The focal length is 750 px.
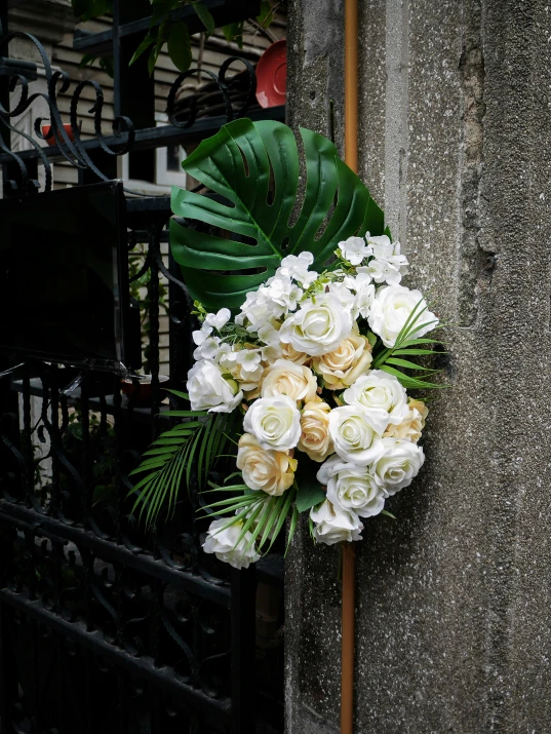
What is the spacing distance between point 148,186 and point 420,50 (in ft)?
18.0

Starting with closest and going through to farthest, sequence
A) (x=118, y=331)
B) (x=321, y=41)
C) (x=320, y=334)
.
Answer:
(x=320, y=334), (x=321, y=41), (x=118, y=331)

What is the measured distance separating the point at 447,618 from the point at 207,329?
71 centimetres

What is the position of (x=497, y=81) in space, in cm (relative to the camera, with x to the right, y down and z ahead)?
(38, -49, 130)

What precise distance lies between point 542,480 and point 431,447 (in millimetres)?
212

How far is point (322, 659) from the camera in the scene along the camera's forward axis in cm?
167

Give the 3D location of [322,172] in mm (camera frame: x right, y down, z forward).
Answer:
(90, -371, 1447)

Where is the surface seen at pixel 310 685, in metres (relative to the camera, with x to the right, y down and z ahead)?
(0.08, 0.72, 1.71)

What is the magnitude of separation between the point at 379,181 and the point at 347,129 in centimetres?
12

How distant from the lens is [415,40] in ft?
4.62

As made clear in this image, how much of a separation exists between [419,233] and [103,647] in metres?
1.68

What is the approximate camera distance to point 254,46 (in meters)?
6.45

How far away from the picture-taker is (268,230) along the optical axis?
4.90 feet

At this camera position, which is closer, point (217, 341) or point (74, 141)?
point (217, 341)

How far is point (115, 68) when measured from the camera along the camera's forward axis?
2407 mm

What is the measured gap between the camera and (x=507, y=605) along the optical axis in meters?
1.37

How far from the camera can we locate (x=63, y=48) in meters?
5.94

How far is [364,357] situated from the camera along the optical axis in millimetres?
1321

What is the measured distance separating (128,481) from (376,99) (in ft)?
4.26

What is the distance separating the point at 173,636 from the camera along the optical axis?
214cm

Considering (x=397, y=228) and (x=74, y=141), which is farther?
(x=74, y=141)

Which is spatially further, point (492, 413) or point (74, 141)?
point (74, 141)

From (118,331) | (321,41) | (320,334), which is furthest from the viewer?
(118,331)
